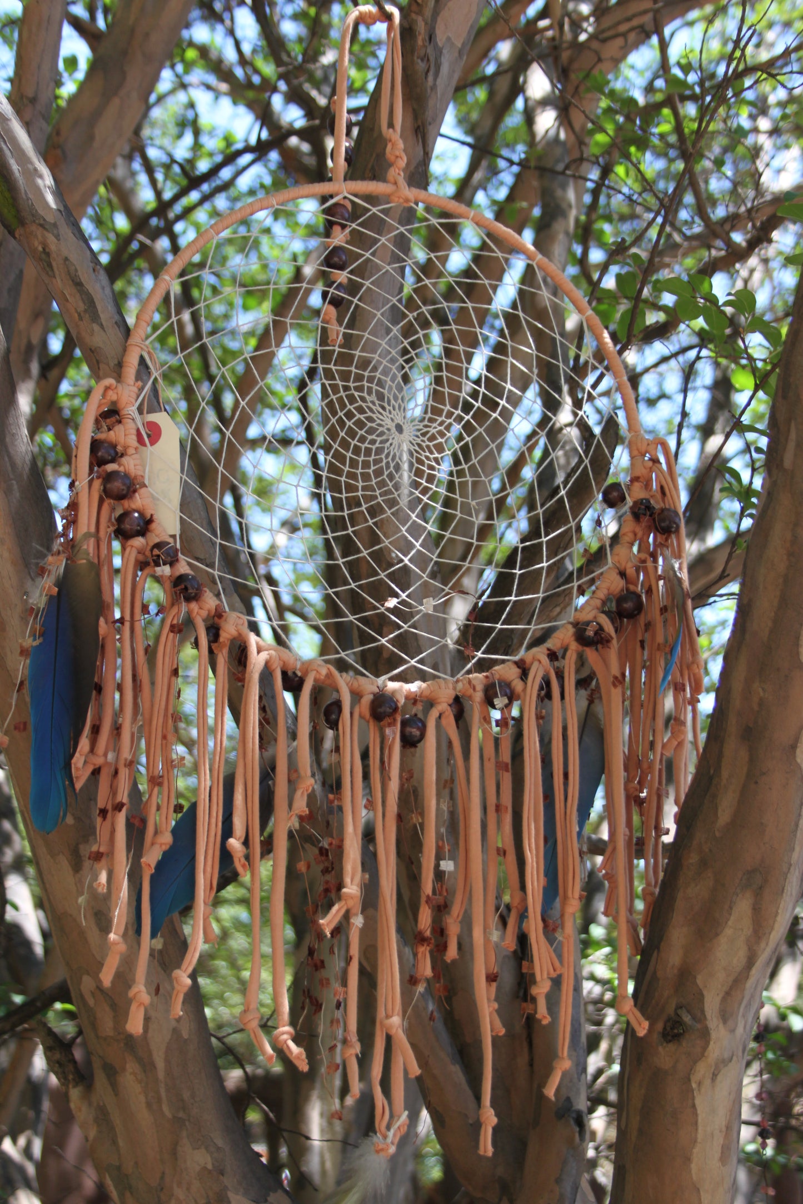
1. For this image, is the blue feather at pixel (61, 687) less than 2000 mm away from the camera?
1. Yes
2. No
1
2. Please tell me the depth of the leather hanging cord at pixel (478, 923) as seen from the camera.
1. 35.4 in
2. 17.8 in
1
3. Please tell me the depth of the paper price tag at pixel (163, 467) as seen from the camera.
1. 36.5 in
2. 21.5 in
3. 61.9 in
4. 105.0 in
1
